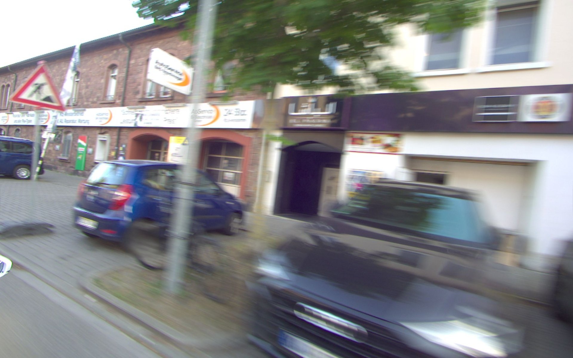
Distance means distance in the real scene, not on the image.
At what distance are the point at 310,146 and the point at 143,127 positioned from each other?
8664 millimetres

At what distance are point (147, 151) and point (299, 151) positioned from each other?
8856 mm

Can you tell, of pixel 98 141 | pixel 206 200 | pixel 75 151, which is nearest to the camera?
pixel 206 200

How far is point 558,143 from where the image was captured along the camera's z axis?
21.2 ft

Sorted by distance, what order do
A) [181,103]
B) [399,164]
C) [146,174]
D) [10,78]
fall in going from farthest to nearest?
[10,78]
[181,103]
[399,164]
[146,174]

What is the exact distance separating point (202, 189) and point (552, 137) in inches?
312

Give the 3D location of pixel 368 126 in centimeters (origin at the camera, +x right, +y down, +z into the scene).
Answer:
(232, -167, 851)

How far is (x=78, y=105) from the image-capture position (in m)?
18.4

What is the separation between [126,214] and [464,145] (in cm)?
762

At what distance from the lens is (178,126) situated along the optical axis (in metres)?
12.9

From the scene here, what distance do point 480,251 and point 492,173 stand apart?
6.32 meters

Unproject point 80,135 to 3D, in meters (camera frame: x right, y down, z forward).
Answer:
(-12.70, -3.04, 18.06)

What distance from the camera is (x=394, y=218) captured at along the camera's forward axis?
18.4 ft

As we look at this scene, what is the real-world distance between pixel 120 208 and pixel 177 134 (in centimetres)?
928

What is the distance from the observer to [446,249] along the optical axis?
2454mm

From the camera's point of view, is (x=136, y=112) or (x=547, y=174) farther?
(x=136, y=112)

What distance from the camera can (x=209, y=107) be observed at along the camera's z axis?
11778 millimetres

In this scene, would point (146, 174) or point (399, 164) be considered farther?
point (399, 164)

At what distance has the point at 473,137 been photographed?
7274mm

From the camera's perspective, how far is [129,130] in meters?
15.3

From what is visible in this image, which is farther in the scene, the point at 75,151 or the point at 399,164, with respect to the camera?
the point at 75,151

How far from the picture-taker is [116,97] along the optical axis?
16.2 meters

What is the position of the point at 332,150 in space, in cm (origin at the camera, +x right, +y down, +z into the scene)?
(165, -131, 1096)
